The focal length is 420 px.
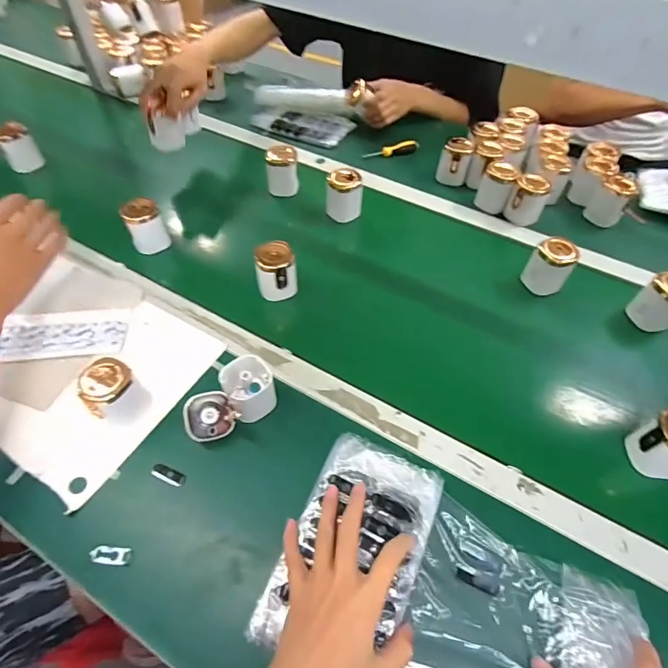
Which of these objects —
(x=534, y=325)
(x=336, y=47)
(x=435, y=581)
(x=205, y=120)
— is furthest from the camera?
(x=336, y=47)

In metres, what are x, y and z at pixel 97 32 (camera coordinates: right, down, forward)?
(-0.603, -0.770, 1.079)

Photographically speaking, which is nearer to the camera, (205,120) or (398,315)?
(398,315)

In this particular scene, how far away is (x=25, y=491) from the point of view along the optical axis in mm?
470

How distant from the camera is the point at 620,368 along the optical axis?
64.6cm

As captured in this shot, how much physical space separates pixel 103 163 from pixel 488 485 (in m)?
1.289

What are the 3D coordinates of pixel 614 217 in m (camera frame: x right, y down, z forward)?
(0.501, -0.209, 0.755)

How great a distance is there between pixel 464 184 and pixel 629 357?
17.13 inches

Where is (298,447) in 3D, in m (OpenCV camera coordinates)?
(-0.043, 0.137, 0.511)

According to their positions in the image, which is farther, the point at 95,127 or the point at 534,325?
the point at 95,127

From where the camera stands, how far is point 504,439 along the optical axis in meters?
0.643

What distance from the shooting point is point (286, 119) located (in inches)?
37.88

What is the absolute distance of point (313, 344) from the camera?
702 millimetres

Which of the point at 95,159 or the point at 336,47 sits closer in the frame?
the point at 336,47

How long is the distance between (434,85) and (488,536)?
100.9cm

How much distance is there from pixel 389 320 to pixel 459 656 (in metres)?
0.457

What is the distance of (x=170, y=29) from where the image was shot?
3.627ft

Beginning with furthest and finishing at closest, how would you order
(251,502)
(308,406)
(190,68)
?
1. (190,68)
2. (308,406)
3. (251,502)

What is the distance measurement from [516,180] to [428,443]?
1.658ft

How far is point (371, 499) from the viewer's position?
439 mm

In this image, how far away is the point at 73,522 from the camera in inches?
17.76

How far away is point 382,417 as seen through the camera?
536 millimetres

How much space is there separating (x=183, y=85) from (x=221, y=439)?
24.67 inches
